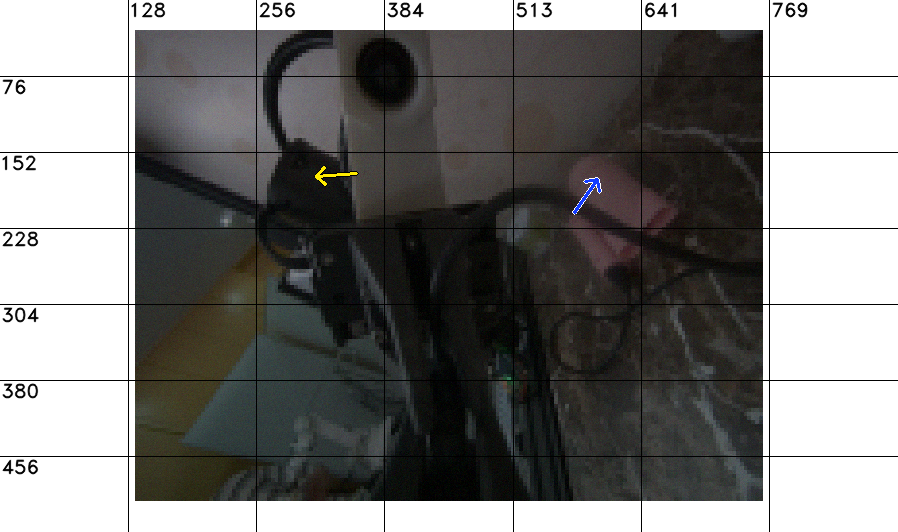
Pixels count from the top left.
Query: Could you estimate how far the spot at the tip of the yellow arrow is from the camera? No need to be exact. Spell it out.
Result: nineteen centimetres
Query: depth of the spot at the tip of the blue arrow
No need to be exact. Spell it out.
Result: thirty-four centimetres
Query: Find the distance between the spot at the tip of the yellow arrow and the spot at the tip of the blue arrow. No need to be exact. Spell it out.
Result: thirty-three centimetres
